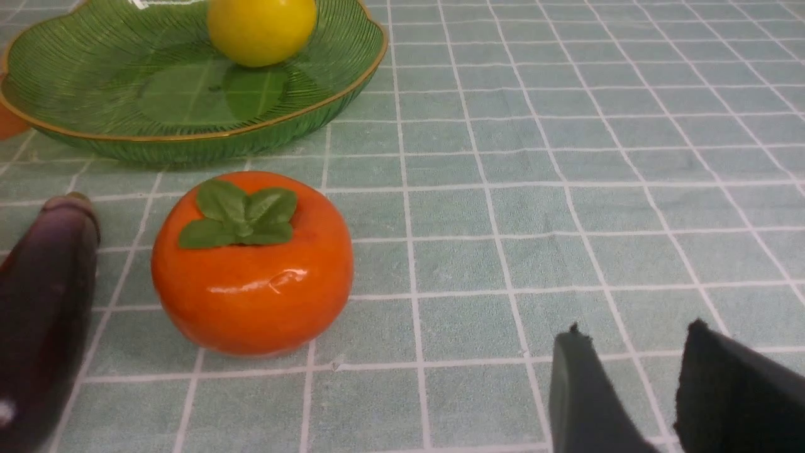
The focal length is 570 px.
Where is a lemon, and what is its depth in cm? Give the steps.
Location: (261, 29)
Edge pixels: (209, 33), (311, 33)
Size in pixels = 311 - 209 = 102 px
Physical size ~ 7.4 cm
Depth = focal length * physical size / size in pixels = 570 * 7.4 / 102 = 41.4 cm
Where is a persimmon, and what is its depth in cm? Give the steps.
Location: (253, 265)
Edge pixels: (151, 264), (353, 264)
Size in pixels = 353 - 151 = 202 px
Physical size ~ 7.9 cm
Depth = focal length * physical size / size in pixels = 570 * 7.9 / 202 = 22.3 cm
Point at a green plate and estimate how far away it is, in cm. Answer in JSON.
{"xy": [121, 83], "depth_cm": 42.2}
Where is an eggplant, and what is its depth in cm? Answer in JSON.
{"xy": [48, 265], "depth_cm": 25.0}
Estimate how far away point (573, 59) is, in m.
0.460
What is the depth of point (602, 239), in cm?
31.7
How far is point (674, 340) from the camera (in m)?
0.271
